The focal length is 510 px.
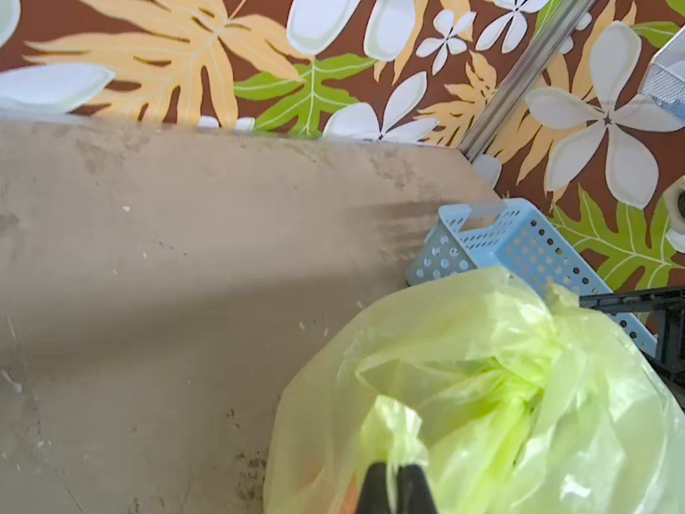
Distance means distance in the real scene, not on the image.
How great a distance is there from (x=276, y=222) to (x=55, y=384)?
233 millimetres

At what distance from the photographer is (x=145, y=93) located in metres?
0.52

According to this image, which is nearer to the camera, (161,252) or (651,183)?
(161,252)

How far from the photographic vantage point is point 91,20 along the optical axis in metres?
0.44

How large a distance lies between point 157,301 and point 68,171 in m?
0.13

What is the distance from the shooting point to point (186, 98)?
54.5 cm

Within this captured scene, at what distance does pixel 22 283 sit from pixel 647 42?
0.80 metres

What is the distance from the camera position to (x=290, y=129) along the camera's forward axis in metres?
0.66

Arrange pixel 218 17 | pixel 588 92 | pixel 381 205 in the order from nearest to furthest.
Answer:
pixel 218 17
pixel 381 205
pixel 588 92

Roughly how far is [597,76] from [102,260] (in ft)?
2.39

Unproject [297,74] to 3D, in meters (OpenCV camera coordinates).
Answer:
(-0.051, -0.204, 0.596)

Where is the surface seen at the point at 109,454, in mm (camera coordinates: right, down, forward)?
(-126, 100, 309)

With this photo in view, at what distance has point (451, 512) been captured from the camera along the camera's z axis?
12.6cm

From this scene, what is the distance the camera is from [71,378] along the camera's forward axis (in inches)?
12.77

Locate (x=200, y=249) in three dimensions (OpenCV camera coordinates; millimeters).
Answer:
(-114, -8, 435)

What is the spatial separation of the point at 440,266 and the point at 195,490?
0.919 feet

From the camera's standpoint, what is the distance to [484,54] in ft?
2.45

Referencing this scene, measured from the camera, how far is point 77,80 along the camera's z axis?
474mm

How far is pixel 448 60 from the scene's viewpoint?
0.72 metres

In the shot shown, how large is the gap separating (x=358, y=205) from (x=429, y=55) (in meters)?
0.25

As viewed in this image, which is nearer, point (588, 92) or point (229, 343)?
point (229, 343)

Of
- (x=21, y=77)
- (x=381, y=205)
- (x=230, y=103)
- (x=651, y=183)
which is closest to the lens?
(x=21, y=77)

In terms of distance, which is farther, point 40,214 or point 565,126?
point 565,126
